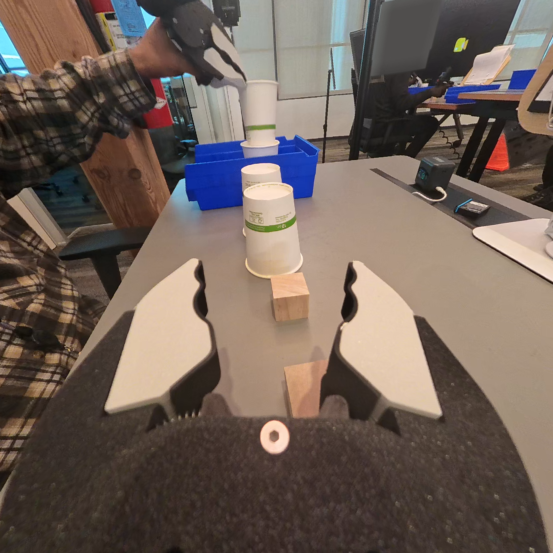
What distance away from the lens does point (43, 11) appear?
20.16 inches

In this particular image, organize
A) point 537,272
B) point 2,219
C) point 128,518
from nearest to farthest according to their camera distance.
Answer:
1. point 128,518
2. point 537,272
3. point 2,219

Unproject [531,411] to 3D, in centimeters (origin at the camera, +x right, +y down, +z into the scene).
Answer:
(20.2, 10.7, 18.4)

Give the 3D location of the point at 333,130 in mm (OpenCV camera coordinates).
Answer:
(1174, -3010, 4788)

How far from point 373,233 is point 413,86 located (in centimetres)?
299.4

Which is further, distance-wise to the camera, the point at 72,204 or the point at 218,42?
the point at 72,204

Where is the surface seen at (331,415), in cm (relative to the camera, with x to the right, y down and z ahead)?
(1.3, 3.4, 5.6)

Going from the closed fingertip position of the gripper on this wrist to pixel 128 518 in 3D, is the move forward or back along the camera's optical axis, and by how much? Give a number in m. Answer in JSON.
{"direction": "back", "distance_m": 0.105}

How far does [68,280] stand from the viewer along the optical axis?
40.7 centimetres

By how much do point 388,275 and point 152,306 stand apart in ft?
1.009

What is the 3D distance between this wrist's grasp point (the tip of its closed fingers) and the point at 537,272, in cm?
37.4

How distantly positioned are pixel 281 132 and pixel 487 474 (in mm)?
5478

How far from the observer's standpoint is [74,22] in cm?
52.9

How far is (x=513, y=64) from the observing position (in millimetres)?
4512

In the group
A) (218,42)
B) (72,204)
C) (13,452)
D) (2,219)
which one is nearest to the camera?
(13,452)

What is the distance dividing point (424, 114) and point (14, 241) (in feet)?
9.483

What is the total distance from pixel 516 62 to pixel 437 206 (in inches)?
282.23

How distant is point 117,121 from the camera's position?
0.442 m

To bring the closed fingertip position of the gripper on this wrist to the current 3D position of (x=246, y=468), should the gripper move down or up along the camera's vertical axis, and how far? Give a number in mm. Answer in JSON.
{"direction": "down", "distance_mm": 46}

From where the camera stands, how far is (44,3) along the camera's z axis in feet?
1.659

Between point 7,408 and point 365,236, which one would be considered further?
point 365,236

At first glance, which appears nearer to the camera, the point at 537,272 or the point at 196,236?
the point at 537,272

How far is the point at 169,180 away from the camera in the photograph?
2.053m

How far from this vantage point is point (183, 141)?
2.410m

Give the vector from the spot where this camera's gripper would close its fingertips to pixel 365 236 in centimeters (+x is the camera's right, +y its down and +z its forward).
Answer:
(15.4, -6.1, 26.1)

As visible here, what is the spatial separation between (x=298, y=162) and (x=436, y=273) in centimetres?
34.2

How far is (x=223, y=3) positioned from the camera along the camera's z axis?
2.470 metres
